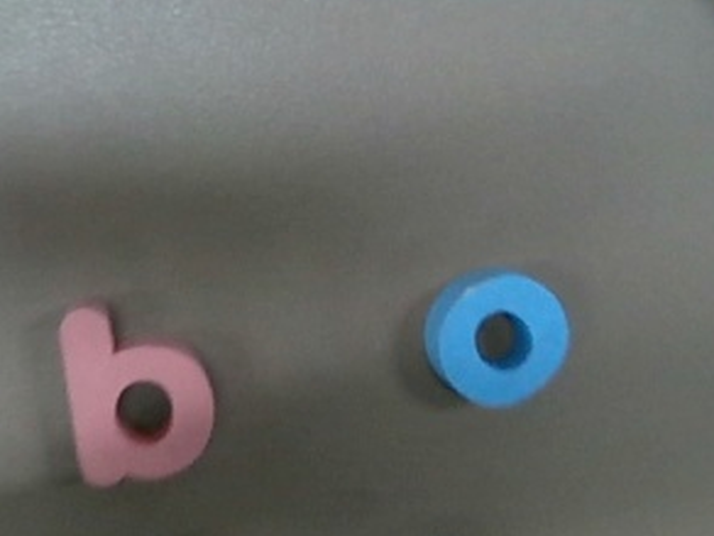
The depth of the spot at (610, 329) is 19.7 cm.
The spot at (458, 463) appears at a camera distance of 19.3 cm.
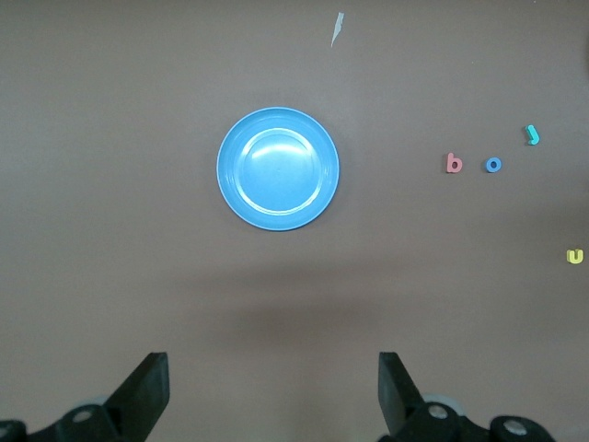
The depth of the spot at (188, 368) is 63.9 cm.
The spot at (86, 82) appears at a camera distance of 58.1 cm.
